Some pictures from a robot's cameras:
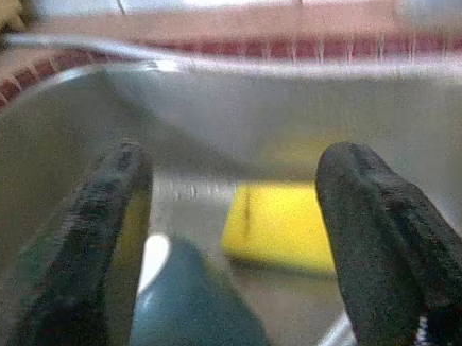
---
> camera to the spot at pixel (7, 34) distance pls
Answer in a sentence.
Looking through the camera, the spot at pixel (7, 34) is about 42.7 cm away.
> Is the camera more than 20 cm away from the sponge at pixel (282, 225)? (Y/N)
Y
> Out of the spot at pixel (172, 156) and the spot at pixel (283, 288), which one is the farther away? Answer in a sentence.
Between the spot at pixel (172, 156) and the spot at pixel (283, 288), the one lying at greater depth is the spot at pixel (172, 156).
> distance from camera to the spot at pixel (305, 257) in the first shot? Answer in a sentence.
The distance between the lens and the spot at pixel (305, 257) in the first shot is 32.9 cm.
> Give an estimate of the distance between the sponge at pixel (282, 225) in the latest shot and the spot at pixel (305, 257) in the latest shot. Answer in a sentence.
The vector from the sponge at pixel (282, 225) in the latest shot to the spot at pixel (305, 257) in the latest shot has a length of 3.1 cm.
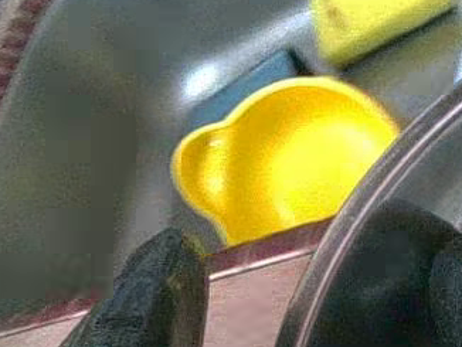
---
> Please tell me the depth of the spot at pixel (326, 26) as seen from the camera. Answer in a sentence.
The depth of the spot at pixel (326, 26) is 41.7 cm.
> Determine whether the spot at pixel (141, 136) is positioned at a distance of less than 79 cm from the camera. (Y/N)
Y
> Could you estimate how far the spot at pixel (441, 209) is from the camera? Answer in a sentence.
Relative to the camera, the spot at pixel (441, 209) sits at a depth of 11.1 cm.
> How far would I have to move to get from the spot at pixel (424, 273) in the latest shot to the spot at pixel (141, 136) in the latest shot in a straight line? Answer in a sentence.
The Euclidean distance from the spot at pixel (424, 273) in the latest shot to the spot at pixel (141, 136) in the latest shot measures 39.8 cm.
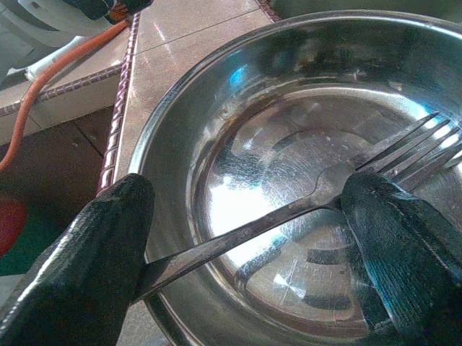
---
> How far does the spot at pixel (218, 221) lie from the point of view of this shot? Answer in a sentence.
The spot at pixel (218, 221) lies at roughly 13.3 cm from the camera.
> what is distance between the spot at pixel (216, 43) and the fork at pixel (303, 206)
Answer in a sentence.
The distance separating the spot at pixel (216, 43) and the fork at pixel (303, 206) is roughly 20.8 cm.
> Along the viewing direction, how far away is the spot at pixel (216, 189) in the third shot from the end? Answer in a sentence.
The distance between the camera and the spot at pixel (216, 189) in the third shot from the end comes out to 39.6 cm.
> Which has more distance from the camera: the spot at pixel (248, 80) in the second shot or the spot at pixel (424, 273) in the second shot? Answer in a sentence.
Of the spot at pixel (424, 273) in the second shot and the spot at pixel (248, 80) in the second shot, the camera is farther from the spot at pixel (248, 80) in the second shot.
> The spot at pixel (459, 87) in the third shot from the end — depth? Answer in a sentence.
The spot at pixel (459, 87) in the third shot from the end sits 24.3 cm from the camera.
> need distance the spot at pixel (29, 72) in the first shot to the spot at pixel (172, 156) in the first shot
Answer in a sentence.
Going straight from the spot at pixel (29, 72) in the first shot to the spot at pixel (172, 156) in the first shot covers 15.2 cm.
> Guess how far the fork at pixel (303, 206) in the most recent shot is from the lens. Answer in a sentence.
The fork at pixel (303, 206) in the most recent shot is at a depth of 10.8 cm.
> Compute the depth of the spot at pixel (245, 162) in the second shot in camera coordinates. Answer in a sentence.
Measured from the camera, the spot at pixel (245, 162) in the second shot is 31.2 cm away.
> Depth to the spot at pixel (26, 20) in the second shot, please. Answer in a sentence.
The depth at the spot at pixel (26, 20) in the second shot is 46.3 cm.
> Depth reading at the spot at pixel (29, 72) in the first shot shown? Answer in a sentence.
Looking through the camera, the spot at pixel (29, 72) in the first shot shown is about 37.5 cm away.
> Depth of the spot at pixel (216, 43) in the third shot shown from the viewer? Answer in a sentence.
The depth of the spot at pixel (216, 43) in the third shot shown is 26.7 cm.
